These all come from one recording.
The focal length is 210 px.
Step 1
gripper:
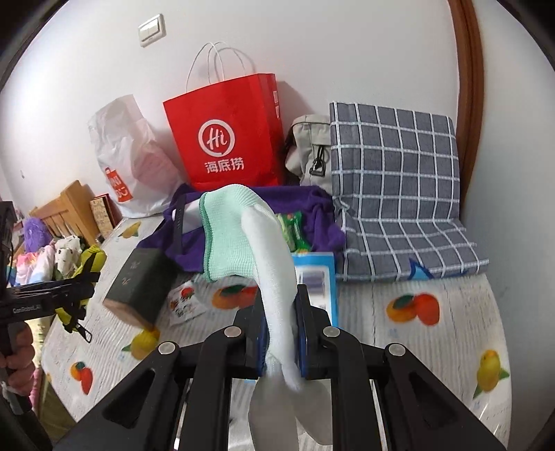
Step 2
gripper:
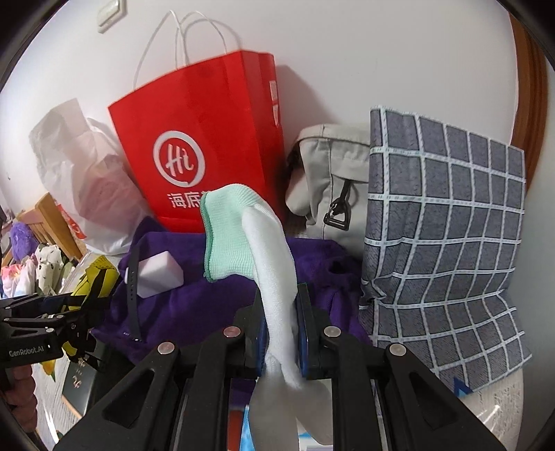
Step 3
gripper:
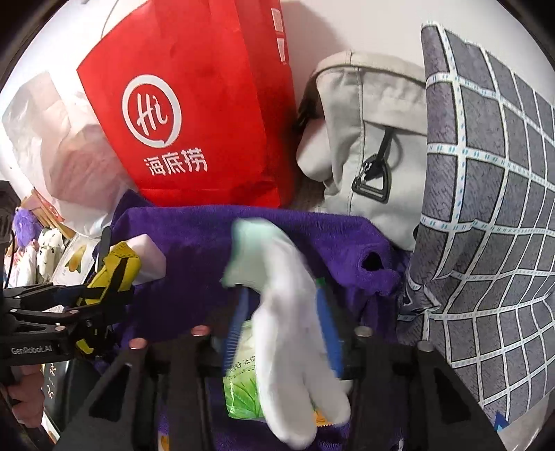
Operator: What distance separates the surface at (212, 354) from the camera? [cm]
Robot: 6.7 centimeters.
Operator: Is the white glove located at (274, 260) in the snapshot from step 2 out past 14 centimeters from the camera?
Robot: No.
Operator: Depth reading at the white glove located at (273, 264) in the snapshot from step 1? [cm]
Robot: 10.1 centimeters.
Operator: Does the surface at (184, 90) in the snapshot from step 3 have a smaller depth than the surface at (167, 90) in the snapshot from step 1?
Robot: Yes.
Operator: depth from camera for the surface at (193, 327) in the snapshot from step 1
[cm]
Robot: 26.4 centimeters.
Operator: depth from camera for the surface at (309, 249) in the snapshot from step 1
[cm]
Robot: 32.1 centimeters.
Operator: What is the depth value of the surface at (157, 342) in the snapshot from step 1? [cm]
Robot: 24.5 centimeters.
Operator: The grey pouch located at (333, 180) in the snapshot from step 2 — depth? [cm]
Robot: 24.8 centimeters.
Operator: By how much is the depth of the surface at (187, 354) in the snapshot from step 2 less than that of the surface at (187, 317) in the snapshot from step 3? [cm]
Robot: 11.7 centimeters.
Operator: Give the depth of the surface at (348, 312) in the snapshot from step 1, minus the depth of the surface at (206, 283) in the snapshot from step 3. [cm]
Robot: 5.3 centimeters.
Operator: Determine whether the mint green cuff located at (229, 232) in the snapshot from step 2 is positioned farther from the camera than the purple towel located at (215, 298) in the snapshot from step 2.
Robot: No.
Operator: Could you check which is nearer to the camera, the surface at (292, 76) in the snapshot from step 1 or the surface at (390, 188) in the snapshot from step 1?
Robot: The surface at (390, 188) in the snapshot from step 1.
